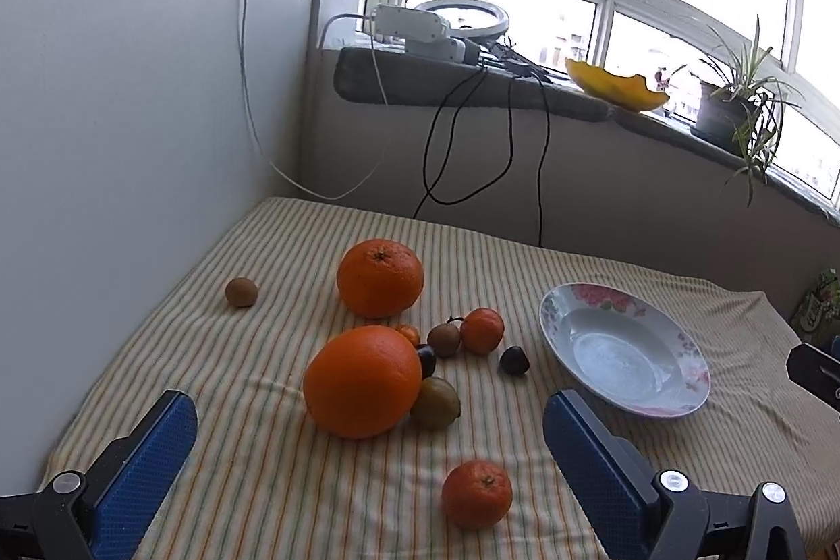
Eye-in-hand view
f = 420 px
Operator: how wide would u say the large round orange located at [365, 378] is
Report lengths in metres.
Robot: Best guess: 0.071 metres.
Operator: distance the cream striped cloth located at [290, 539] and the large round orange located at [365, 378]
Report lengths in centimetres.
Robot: approx 9.9 centimetres
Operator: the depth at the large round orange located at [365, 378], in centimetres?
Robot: Close to 22.2 centimetres.
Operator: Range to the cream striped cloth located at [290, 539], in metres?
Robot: About 0.182 metres.
